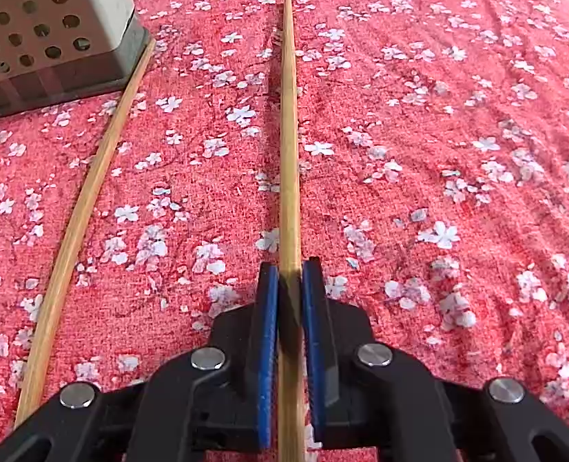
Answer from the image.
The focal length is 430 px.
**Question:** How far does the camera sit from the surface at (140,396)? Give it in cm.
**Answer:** 7cm

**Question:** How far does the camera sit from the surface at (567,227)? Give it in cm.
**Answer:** 12cm

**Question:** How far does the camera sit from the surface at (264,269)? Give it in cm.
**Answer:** 12cm

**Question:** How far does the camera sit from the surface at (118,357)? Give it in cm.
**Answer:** 12cm

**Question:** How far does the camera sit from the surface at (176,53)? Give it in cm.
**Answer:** 21cm

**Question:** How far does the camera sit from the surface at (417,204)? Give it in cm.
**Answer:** 14cm

